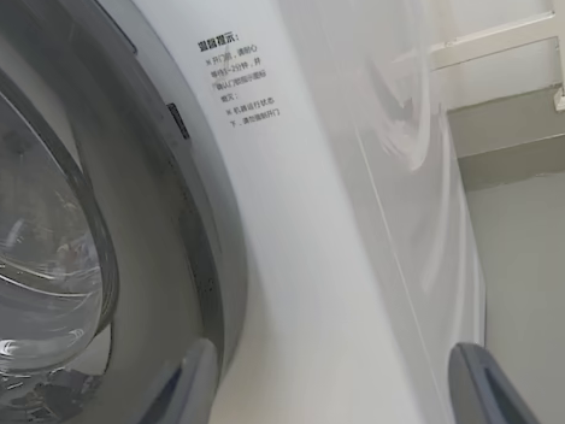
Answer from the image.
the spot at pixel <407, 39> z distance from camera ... 20 in
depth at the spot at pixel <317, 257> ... 14 in
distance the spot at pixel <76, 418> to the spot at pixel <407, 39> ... 16 in
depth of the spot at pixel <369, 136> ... 15 in
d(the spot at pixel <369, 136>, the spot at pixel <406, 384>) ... 6 in
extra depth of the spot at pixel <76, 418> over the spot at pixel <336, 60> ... 4 in
